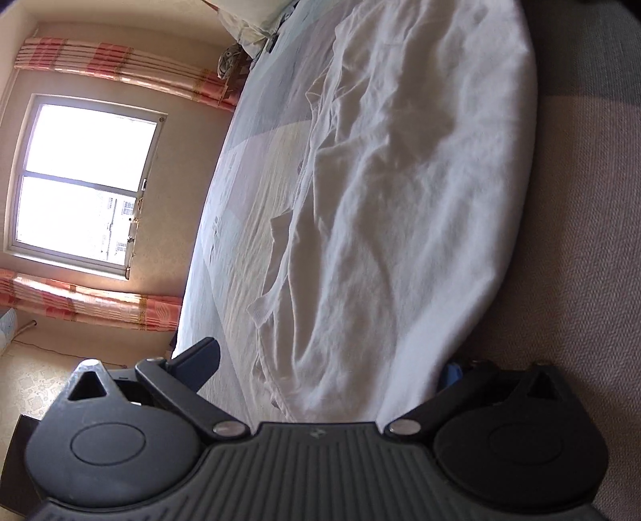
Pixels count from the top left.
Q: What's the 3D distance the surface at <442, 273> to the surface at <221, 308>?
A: 45.3 centimetres.
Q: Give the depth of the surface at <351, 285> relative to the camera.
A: 18.7 centimetres.
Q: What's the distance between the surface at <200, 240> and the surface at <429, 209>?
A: 105.4 centimetres.
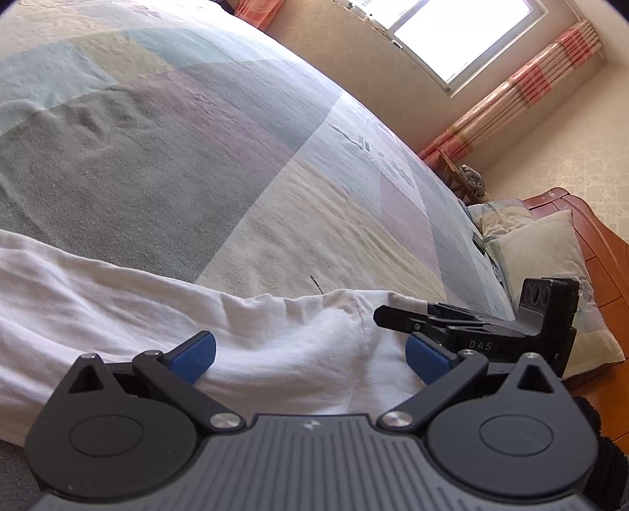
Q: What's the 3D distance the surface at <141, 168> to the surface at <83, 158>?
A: 5.7 centimetres.
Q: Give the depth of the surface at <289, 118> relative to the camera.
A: 47.7 centimetres.
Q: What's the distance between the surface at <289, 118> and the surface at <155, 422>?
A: 51.8 centimetres.
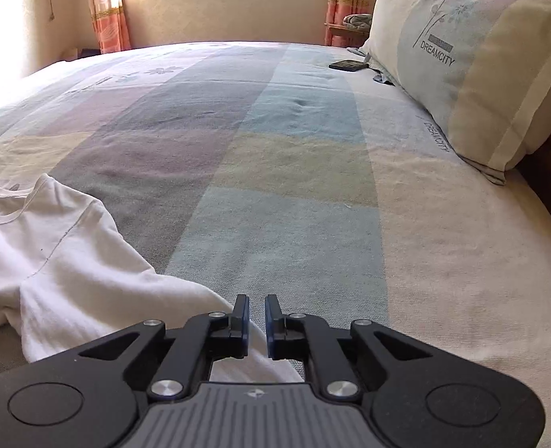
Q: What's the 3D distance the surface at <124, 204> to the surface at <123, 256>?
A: 8.1 centimetres.
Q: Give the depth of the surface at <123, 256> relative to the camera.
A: 21.3 centimetres.
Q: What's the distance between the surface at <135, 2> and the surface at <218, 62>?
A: 199.0 centimetres.
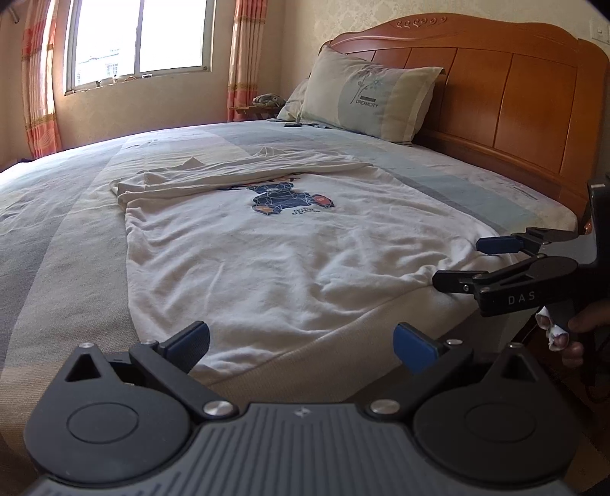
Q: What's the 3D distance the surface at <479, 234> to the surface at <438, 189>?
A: 18.4 centimetres.
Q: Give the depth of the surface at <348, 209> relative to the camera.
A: 34.6 centimetres.
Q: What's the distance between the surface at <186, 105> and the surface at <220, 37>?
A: 74.9 centimetres.
